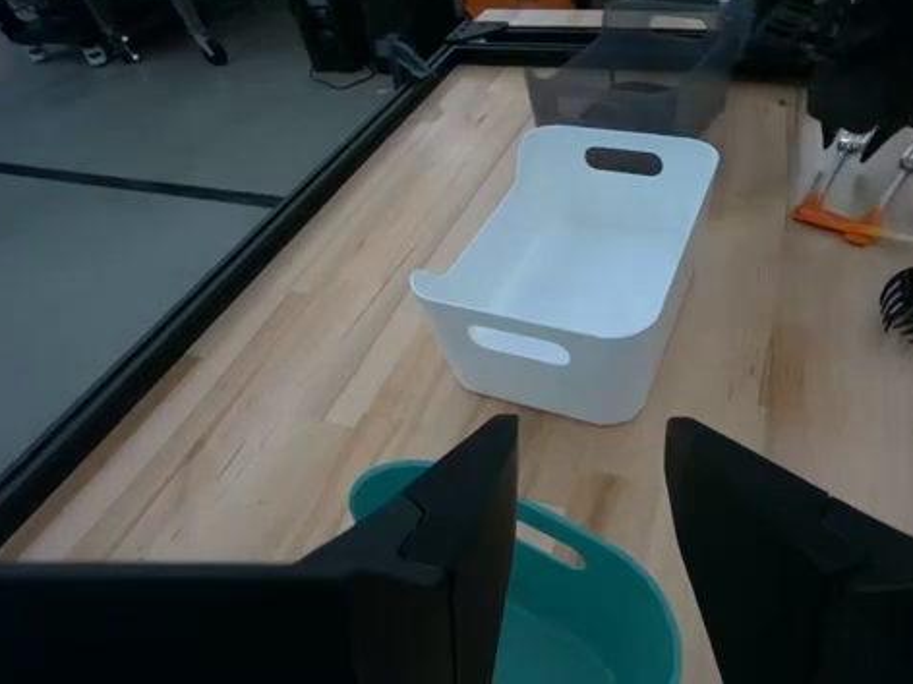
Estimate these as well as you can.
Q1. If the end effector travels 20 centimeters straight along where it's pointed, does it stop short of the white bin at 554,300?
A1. yes

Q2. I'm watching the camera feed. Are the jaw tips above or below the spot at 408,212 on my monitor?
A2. below

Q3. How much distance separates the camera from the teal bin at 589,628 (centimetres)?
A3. approx. 26.2 centimeters

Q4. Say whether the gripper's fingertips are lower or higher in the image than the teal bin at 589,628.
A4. higher

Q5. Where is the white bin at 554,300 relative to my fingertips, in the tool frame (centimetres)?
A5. 0.4 centimeters left / 6.6 centimeters down / 32.4 centimeters forward

